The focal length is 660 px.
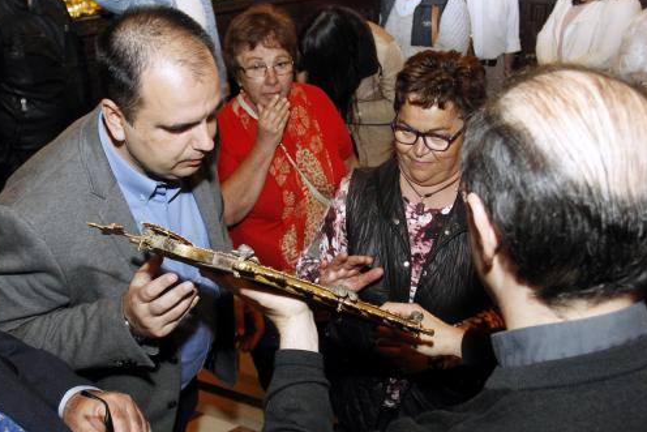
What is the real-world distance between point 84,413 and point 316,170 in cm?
175

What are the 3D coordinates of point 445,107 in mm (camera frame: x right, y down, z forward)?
(426, -376, 2332)

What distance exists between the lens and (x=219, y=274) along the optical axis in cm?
161

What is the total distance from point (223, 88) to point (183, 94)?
2.46 meters

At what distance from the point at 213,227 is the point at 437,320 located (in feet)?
3.07

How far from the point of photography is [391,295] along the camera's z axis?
229 centimetres

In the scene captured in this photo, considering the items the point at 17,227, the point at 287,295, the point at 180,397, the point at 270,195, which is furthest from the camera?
the point at 270,195

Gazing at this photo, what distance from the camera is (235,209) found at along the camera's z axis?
2.95 meters

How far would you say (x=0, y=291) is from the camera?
6.41 feet

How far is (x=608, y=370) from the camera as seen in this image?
1012 mm

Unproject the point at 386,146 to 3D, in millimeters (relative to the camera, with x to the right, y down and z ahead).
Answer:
(419, -455, 4406)

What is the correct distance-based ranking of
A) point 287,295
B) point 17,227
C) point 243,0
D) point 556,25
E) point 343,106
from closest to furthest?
point 287,295 < point 17,227 < point 343,106 < point 556,25 < point 243,0

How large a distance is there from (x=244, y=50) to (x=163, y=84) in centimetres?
126

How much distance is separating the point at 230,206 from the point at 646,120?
210 cm

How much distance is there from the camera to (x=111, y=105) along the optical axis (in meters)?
1.98

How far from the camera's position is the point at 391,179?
2391 millimetres

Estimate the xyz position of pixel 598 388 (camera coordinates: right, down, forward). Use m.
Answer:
(0.42, 0.27, 1.00)

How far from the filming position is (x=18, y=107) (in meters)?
3.93

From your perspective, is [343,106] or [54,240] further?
[343,106]

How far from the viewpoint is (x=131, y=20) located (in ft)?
6.55

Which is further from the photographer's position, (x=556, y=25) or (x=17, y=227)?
(x=556, y=25)

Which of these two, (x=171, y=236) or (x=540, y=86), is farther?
(x=171, y=236)

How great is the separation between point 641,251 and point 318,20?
3.34 metres
